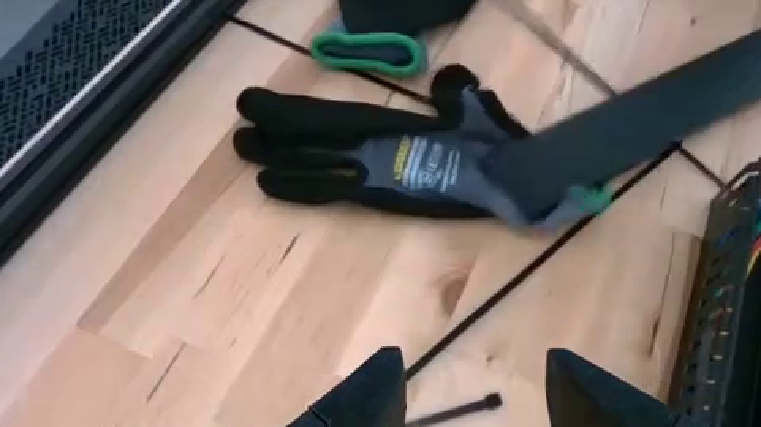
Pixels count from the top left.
TCP to the black strip at pixel <578, 154>, side/vertical/depth components?

right: 0.080 metres; up: 0.023 metres; forward: 0.241 metres

